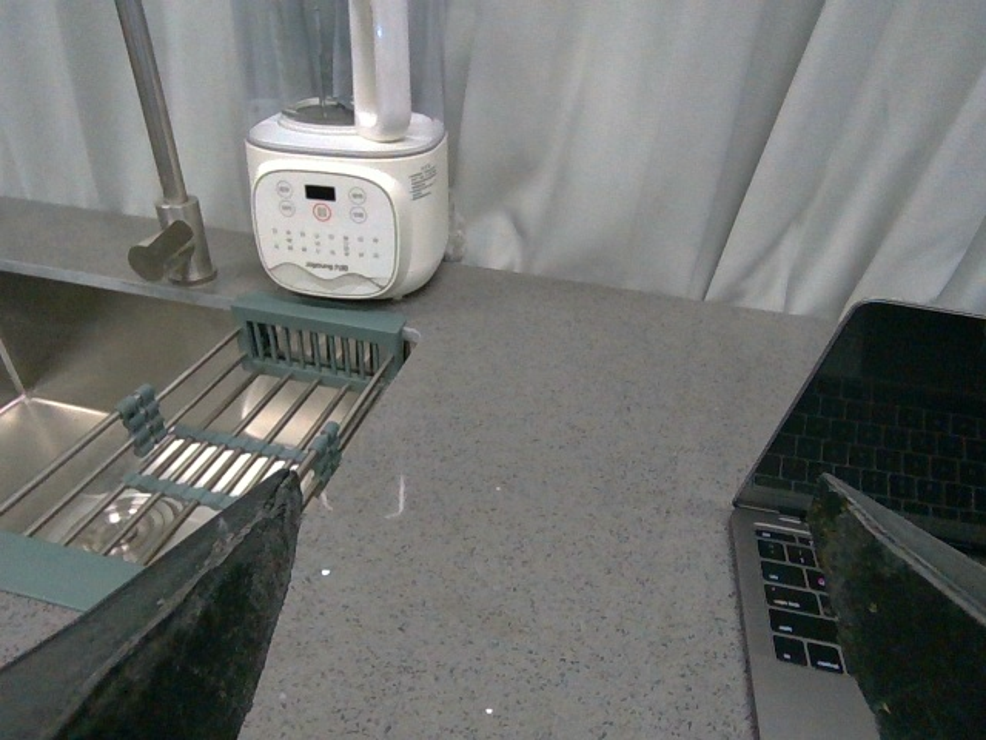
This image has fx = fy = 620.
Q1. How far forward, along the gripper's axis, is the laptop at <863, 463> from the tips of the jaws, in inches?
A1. About 9.1 inches.

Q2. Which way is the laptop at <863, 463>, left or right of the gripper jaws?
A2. Right for the laptop at <863, 463>.

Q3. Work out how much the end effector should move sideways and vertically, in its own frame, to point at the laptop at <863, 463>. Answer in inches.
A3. Move 9.0 inches right and 6.9 inches down.

